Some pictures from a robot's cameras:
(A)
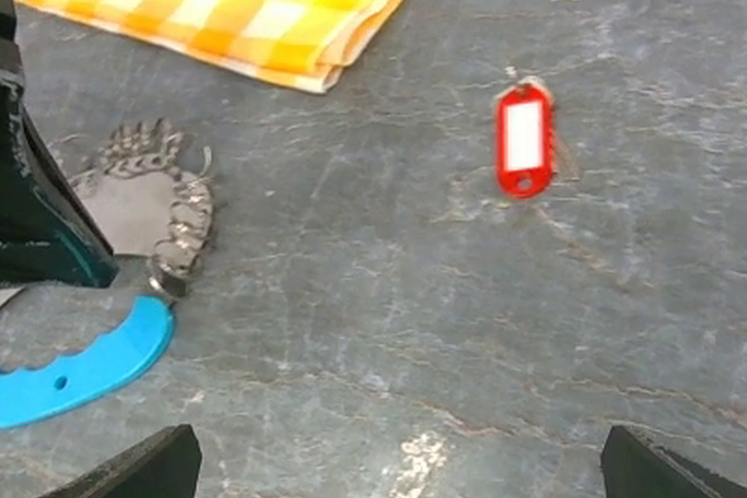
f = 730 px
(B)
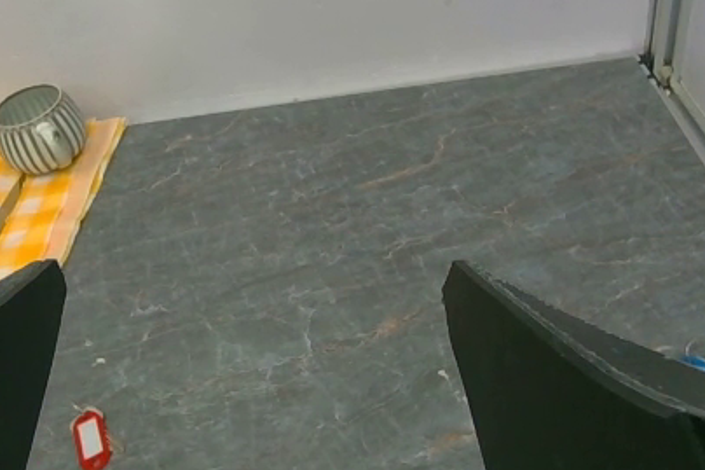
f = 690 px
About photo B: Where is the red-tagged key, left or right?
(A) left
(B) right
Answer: A
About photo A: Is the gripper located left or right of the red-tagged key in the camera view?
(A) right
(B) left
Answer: B
